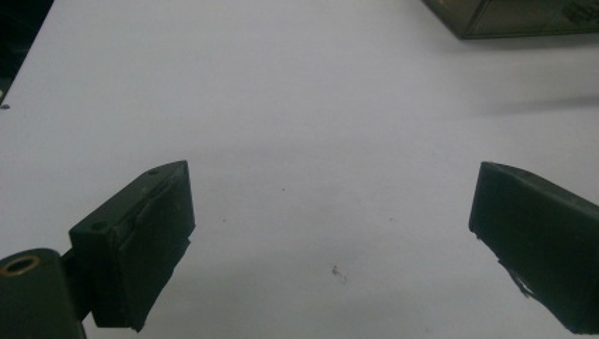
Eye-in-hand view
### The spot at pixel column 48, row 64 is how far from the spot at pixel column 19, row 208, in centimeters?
11.0

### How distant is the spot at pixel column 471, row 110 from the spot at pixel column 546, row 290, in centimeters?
16.7

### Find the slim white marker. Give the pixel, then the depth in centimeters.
No slim white marker in view

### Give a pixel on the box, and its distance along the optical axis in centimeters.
column 509, row 17, 25.6 centimeters

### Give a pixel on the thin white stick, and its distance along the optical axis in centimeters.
Not in this picture

